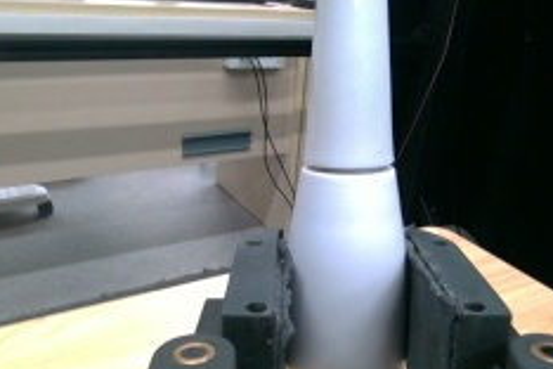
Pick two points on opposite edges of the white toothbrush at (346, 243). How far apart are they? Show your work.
True span: about 2.1 cm
Edge pixels: (289, 242), (402, 245)
Span in the image = sqrt((402 - 289)^2 + (245 - 242)^2) = 113 px
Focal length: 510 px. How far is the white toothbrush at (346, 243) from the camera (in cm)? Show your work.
Distance from the camera = focal length * true span / span in the image = 510 * 2.1 / 113 = 9.5 cm
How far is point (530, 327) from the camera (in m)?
0.434
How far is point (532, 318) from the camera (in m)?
0.446
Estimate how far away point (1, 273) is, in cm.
138.5
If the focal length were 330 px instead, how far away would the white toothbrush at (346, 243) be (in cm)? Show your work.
Distance from the camera = focal length * true span / span in the image = 330 * 2.1 / 113 = 6.1 cm
